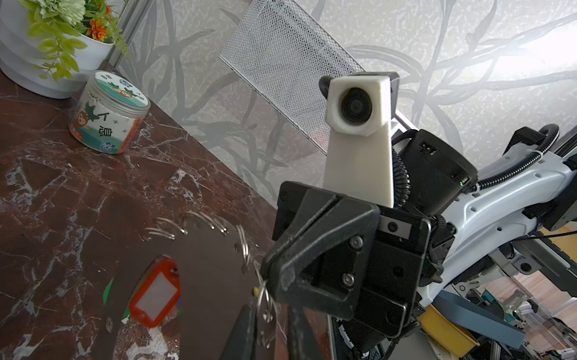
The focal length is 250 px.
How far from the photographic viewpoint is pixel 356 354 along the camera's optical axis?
0.45 meters

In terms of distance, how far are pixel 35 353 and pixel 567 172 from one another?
55.2cm

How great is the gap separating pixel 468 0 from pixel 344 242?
2.371ft

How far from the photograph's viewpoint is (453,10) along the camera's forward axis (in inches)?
23.93

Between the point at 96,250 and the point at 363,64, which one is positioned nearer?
the point at 96,250

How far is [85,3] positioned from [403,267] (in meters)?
0.48

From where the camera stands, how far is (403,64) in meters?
0.64

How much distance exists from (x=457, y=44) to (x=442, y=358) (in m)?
0.77

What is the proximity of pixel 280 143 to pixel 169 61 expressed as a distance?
363 mm

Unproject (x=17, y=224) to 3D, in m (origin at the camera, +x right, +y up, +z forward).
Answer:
(-0.258, -0.040, 0.224)

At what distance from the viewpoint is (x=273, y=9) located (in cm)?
58.3

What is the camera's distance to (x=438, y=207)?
0.736ft

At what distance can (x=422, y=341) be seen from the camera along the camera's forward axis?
2.420ft

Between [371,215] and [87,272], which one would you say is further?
[87,272]

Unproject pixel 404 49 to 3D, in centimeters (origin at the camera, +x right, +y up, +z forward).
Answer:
(28.1, 29.9, 63.3)

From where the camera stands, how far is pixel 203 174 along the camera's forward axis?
0.54 metres

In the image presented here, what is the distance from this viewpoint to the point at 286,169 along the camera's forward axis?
72.9 cm

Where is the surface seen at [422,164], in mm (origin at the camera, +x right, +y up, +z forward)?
(112, 13, 222)

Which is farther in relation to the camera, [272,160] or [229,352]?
[272,160]

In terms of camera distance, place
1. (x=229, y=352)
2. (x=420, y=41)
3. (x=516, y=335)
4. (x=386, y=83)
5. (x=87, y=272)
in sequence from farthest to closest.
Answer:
(x=516, y=335), (x=420, y=41), (x=87, y=272), (x=386, y=83), (x=229, y=352)

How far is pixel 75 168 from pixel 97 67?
173 mm

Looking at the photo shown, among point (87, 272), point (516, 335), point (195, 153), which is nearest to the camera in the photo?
point (87, 272)

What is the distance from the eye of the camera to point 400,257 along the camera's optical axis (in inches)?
6.27
